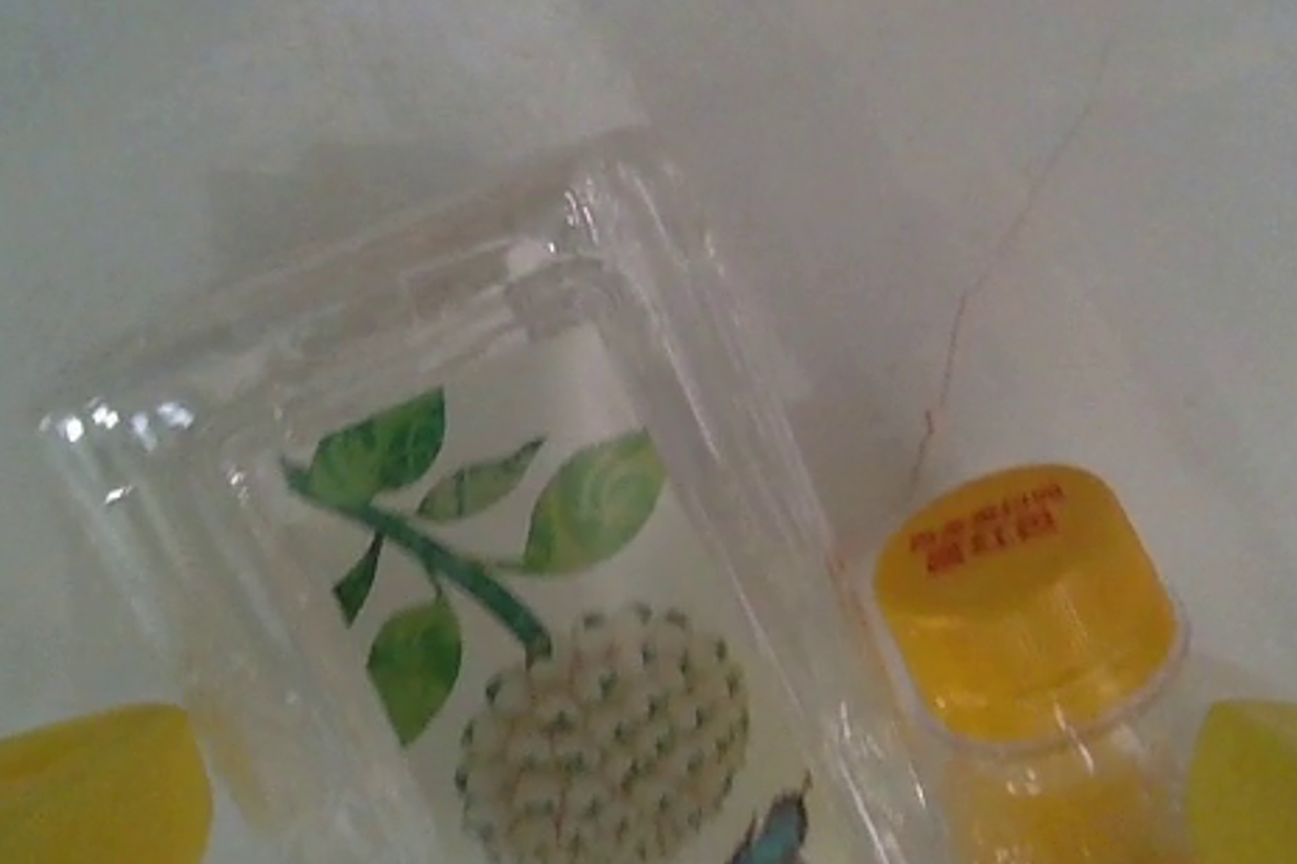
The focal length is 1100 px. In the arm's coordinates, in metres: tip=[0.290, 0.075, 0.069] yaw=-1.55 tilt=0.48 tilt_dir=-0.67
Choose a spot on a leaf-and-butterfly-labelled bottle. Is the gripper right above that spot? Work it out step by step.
Leaf-and-butterfly-labelled bottle: at (566, 717)
Where the gripper would land: (696, 759)
Error right in the picture ≈ -0.012 m
Error up in the picture ≈ 0.008 m
Picture right, in the arm's axes = (cos(yaw), sin(yaw)) = (cos(-1.55), sin(-1.55)) = (0.021, -1.000)
Picture up, in the arm's axes = (-sin(yaw), cos(yaw)) = (1.000, 0.021)
Move = error right · picture right + error up · picture up = -0.012 · (0.021, -1.000) + 0.008 · (1.000, 0.021) = (0.008, 0.012) m
Goal = tip + move = (0.290, 0.075) + (0.008, 0.012) = (0.298, 0.087) m
Length of the move = √(0.008² + 0.012²) = 0.014 m
Lined up (within 0.02 m)? 0.014 < 0.02, so yes
